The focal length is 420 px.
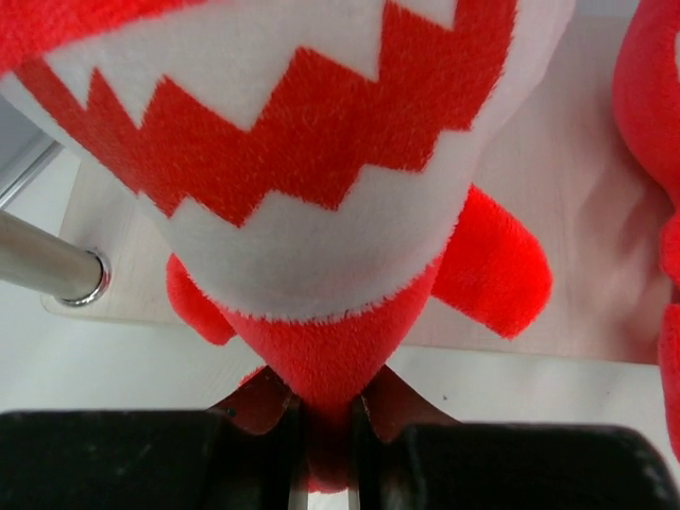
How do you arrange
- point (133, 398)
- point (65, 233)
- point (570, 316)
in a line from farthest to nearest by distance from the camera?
1. point (133, 398)
2. point (65, 233)
3. point (570, 316)

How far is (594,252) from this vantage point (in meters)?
0.189

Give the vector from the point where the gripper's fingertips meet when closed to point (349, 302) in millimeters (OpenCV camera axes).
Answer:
(5, -13, -76)

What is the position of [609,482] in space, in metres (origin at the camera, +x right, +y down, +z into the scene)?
(0.020, 0.016, 0.030)

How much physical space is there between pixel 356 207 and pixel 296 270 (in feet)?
0.048

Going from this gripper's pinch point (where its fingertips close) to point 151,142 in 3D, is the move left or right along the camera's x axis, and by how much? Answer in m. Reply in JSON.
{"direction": "left", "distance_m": 0.022}

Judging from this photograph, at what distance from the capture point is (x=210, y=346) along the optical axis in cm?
25.4

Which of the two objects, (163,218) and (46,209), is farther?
(46,209)

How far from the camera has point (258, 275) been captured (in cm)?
6.8

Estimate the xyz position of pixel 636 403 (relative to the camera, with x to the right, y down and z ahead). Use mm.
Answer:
(170, 83, 235)

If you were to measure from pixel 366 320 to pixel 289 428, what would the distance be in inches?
0.89

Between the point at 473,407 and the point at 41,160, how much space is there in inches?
13.18

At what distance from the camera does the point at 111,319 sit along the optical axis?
18.9cm

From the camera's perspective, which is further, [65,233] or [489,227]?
[65,233]

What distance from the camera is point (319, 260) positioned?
67 millimetres

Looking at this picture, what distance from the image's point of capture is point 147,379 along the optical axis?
0.251 meters

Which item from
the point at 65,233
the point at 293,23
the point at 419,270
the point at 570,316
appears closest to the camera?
the point at 293,23

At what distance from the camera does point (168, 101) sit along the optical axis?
0.053 metres

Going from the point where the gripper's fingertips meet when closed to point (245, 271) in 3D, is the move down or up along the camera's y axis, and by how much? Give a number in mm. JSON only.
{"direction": "up", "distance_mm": 18}

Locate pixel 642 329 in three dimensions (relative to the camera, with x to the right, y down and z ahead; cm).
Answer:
(13.1, 3.1, 17.9)

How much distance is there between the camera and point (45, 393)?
0.824 ft

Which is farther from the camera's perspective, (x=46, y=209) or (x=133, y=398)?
(x=46, y=209)

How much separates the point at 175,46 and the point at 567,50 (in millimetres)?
237

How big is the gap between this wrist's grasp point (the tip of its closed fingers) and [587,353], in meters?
0.116

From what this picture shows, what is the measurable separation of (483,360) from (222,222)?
0.219 m

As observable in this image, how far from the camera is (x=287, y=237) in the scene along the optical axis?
6.4cm

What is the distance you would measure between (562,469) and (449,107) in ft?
0.150
